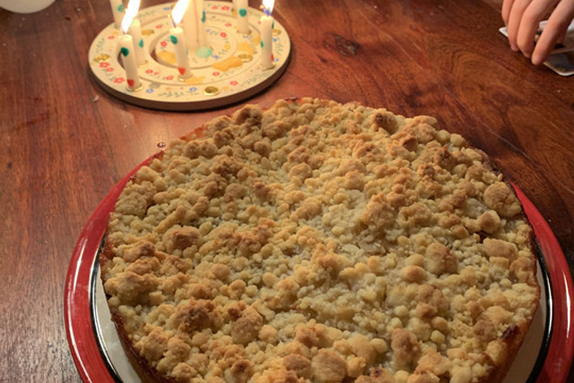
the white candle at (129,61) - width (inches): 0.4
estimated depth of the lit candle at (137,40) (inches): 32.6
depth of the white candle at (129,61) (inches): 31.1
